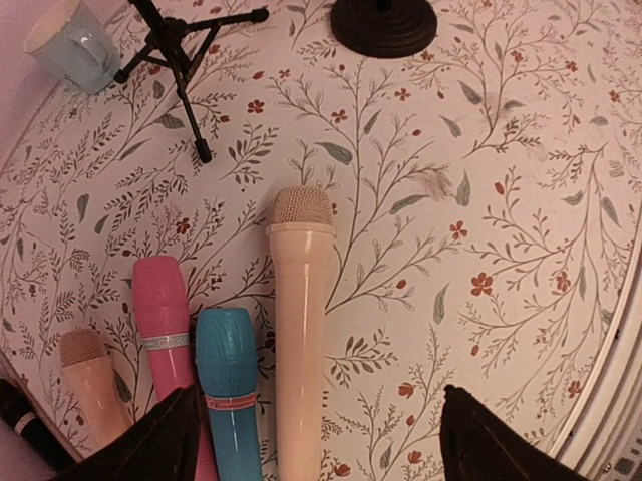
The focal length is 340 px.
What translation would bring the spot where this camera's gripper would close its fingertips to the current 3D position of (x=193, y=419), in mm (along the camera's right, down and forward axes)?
(-38, 4, -5)

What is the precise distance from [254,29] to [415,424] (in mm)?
410

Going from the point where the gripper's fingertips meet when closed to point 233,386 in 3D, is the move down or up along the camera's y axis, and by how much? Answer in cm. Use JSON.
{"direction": "down", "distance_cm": 4.9}

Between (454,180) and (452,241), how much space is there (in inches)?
2.00

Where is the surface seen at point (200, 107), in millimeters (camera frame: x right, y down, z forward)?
(-116, -127, 309)

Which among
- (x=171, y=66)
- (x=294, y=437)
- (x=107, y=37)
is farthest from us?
(x=107, y=37)

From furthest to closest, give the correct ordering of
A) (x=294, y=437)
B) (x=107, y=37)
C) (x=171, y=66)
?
1. (x=107, y=37)
2. (x=171, y=66)
3. (x=294, y=437)

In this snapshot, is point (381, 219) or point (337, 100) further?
point (337, 100)

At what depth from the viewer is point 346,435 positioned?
22.8cm

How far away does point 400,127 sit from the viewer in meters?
0.279

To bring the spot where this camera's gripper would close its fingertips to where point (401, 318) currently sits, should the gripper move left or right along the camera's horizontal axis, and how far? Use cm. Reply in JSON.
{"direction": "right", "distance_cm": 6.2}

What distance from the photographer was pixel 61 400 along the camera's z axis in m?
0.257

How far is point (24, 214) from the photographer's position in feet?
1.031

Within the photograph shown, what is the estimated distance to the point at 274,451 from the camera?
0.756 ft

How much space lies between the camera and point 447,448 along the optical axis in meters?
0.083

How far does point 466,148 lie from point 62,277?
411 millimetres

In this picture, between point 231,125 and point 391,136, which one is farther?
point 231,125

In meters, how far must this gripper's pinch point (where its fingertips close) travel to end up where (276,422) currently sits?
0.147

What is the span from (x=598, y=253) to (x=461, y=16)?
28.3 cm

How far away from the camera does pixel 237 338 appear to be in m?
0.218

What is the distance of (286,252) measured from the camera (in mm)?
221

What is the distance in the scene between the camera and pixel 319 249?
0.222m

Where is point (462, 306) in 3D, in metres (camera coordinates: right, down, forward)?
(0.110, 0.053, 0.240)

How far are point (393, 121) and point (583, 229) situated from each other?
7.75 inches

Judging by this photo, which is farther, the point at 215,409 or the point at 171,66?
the point at 171,66

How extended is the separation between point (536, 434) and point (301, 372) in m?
0.201

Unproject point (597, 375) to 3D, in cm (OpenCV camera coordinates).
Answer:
(24.0, 12.0, 20.9)
